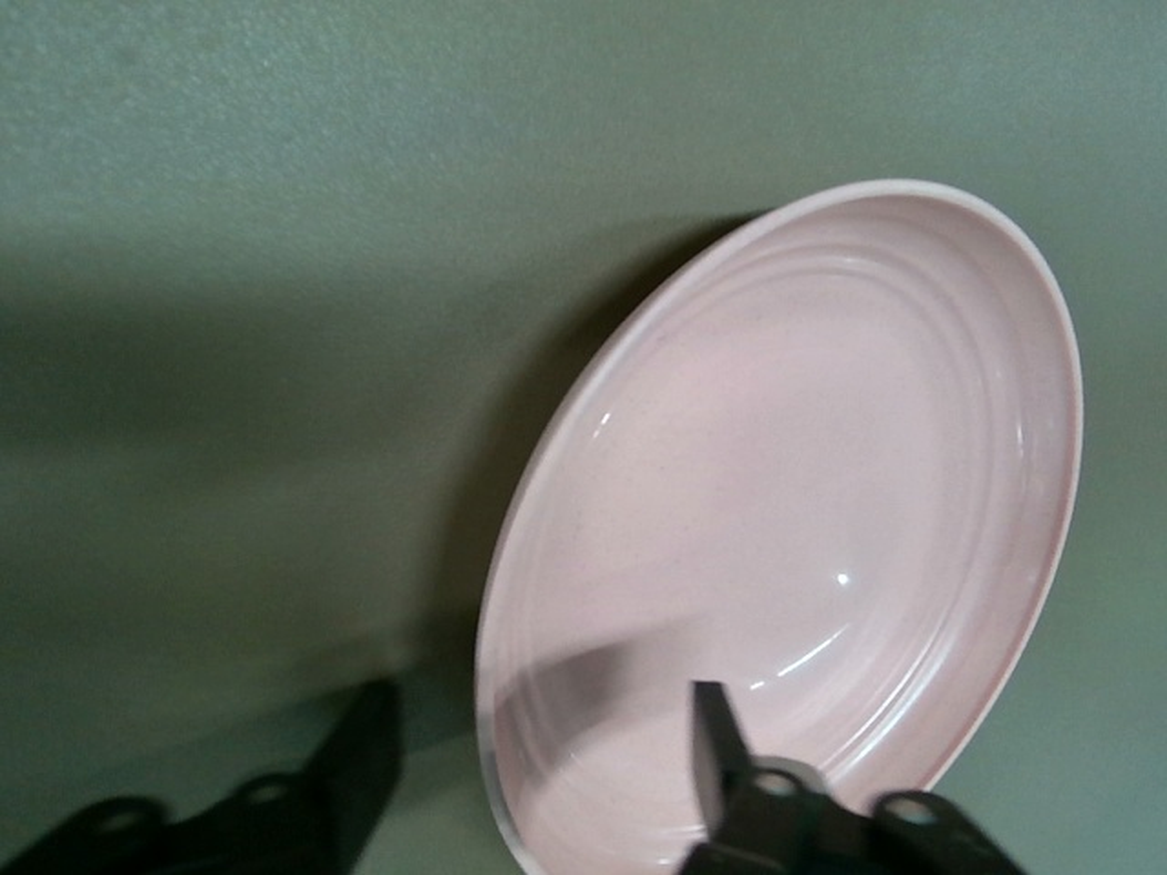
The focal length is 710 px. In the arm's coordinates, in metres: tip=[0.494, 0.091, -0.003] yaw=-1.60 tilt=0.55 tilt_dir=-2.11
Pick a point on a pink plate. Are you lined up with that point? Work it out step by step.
Pink plate: at (795, 496)
Spot straight below the gripper: (543, 710)
Gap right in the picture ≈ 0.078 m
Gap up in the picture ≈ 0.035 m
Picture right, in the arm's axes = (cos(yaw), sin(yaw)) = (cos(-1.60), sin(-1.60)) = (-0.029, -1.000)
Picture up, in the arm's axes = (-sin(yaw), cos(yaw)) = (1.000, -0.029)
Move = gap right * picture right + gap up * picture up = 0.078 * (-0.029, -1.000) + 0.035 * (1.000, -0.029) = (0.033, -0.079) m
Target = tip + move = (0.494, 0.091) + (0.033, -0.079) = (0.527, 0.012) m
Length of the move = sqrt(0.033^2 + (-0.079)^2) = 0.086 m
Lined up (within 0.02 m)? 0.086 >= 0.02, so no
